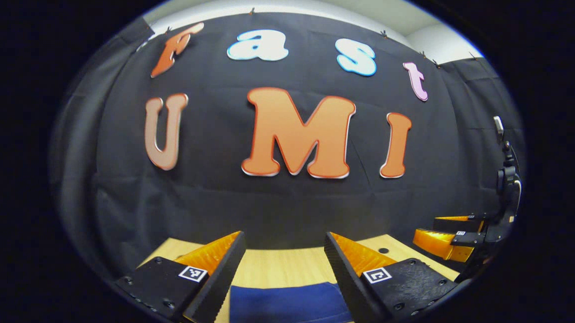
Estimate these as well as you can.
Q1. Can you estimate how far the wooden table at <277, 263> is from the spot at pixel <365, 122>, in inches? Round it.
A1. That's roughly 28 in.

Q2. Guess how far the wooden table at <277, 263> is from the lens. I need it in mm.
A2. About 493 mm from the camera.

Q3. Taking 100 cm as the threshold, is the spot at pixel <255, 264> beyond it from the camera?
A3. No.

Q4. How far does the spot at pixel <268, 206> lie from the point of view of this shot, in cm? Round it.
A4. 56 cm from the camera.

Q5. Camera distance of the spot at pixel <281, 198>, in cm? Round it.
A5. About 56 cm from the camera.

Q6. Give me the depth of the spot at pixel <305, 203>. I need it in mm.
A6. About 583 mm.

